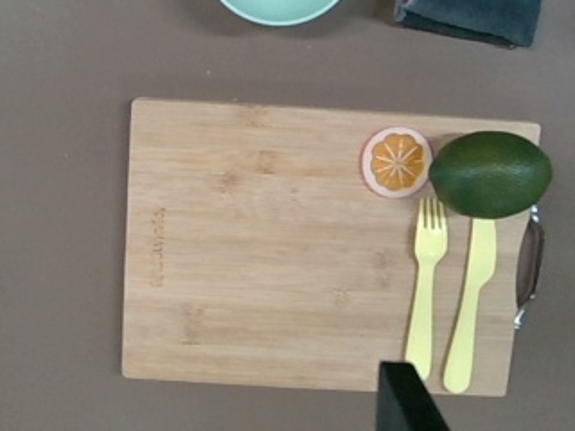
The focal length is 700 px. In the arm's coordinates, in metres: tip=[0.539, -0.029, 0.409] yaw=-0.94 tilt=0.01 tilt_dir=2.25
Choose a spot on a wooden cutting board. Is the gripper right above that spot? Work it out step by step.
Wooden cutting board: at (270, 270)
Going straight down, the gripper lands at: (212, 141)
Gap right in the picture ≈ 0.046 m
Gap up in the picture ≈ -0.108 m
Picture right, in the arm's axes = (cos(yaw), sin(yaw)) = (cos(-0.94), sin(-0.94)) = (0.590, -0.808)
Picture up, in the arm's axes = (-sin(yaw), cos(yaw)) = (0.808, 0.590)
Move = gap right × picture right + gap up × picture up = 0.046 × (0.590, -0.808) + (-0.108) × (0.808, 0.590) = (-0.060, -0.101) m
Goal = tip + move = (0.539, -0.029) + (-0.060, -0.101) = (0.479, -0.130) m
Distance to move = √((-0.060)² + (-0.101)²) = 0.117 m
Lined up (within 0.02 m)? 0.117 ≥ 0.02, so no
